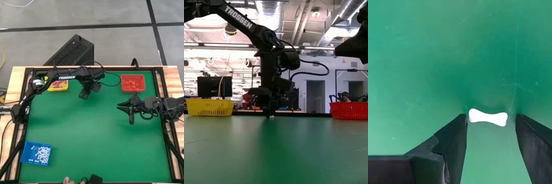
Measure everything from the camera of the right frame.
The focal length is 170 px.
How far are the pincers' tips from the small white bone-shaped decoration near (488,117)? 0.5 centimeters from the fingertips.
